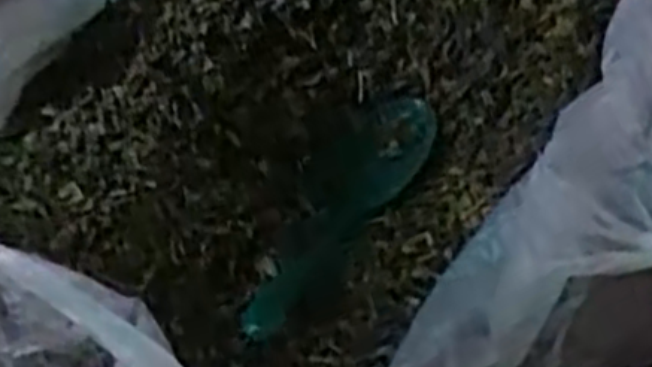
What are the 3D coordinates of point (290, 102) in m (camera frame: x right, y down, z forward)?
(-0.015, -0.034, 0.451)

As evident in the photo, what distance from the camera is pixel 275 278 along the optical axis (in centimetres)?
37.5

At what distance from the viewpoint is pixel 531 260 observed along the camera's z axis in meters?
0.305

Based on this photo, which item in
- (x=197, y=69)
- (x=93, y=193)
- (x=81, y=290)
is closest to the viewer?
(x=81, y=290)

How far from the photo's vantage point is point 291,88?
0.453 m

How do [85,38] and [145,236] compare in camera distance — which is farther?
[85,38]

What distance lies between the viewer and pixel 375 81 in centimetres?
46.8

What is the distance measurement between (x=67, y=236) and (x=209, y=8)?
0.413 feet

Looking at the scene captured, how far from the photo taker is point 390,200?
1.408ft

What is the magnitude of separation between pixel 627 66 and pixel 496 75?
0.425ft

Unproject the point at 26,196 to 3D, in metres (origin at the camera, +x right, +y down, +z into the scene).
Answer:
(-0.112, 0.005, 0.399)

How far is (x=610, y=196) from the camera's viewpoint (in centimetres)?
30.9

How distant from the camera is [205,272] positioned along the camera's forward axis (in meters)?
0.375

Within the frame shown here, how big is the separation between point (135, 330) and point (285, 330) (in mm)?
55

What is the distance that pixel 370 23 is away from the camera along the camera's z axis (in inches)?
18.47

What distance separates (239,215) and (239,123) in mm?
52

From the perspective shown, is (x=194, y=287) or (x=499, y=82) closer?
(x=194, y=287)

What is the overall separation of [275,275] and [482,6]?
0.161 metres

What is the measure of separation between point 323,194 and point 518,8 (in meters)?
0.115

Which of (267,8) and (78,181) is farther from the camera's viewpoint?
(267,8)

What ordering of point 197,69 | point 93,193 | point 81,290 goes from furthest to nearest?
point 197,69
point 93,193
point 81,290

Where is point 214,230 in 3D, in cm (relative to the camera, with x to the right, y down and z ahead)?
(-4.0, 1.7, 38.5)

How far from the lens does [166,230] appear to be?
383 mm
